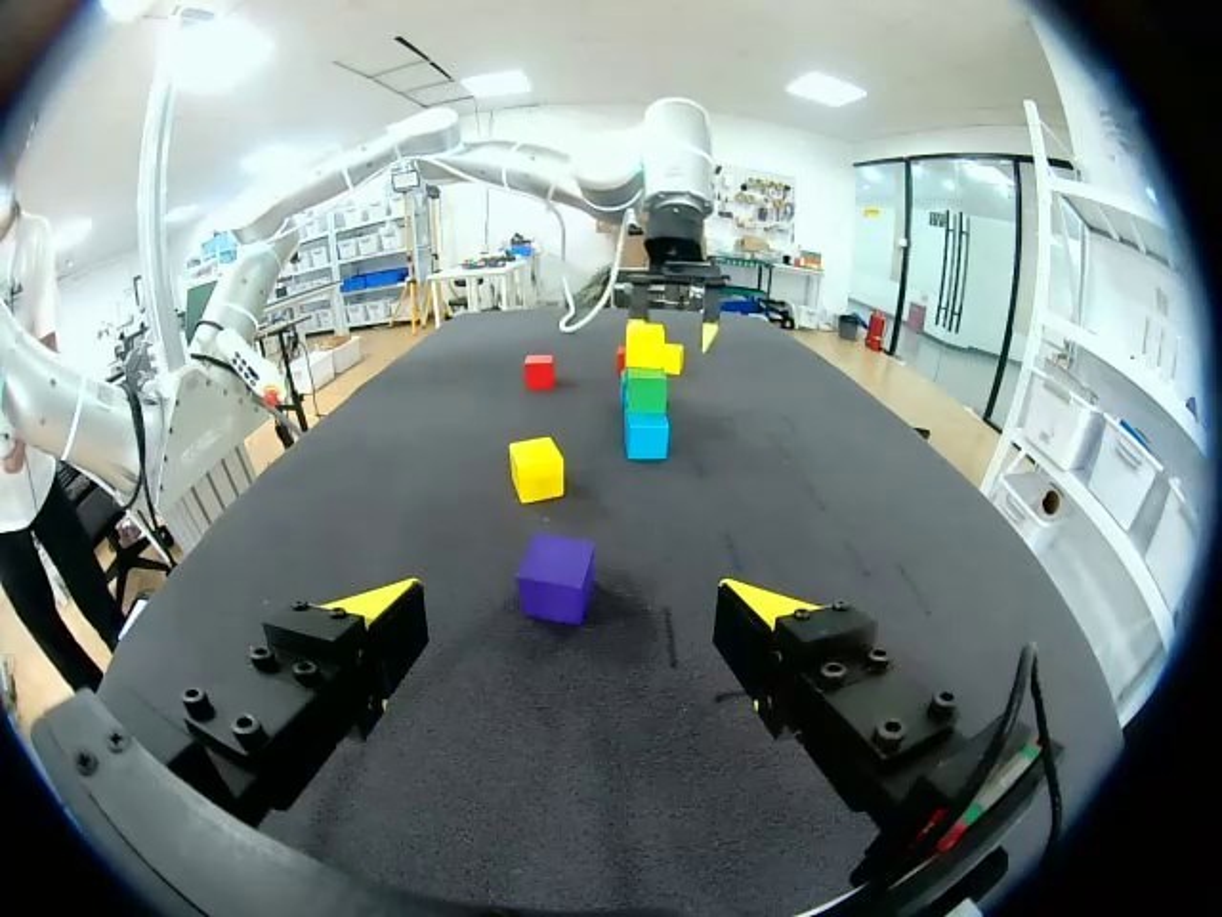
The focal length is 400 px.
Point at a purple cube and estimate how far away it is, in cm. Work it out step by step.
Location: (556, 577)
Edge pixels: (518, 575), (592, 583)
Size in pixels = √((592 − 518)² + (583 − 575)²) = 74 px
True size ≈ 3.3 cm
Distance = focal length × true size ÷ size in pixels = 400 × 3.3 ÷ 74 = 17.8 cm
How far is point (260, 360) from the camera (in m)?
0.485
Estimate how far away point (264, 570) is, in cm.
19.0
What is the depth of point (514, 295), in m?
3.122
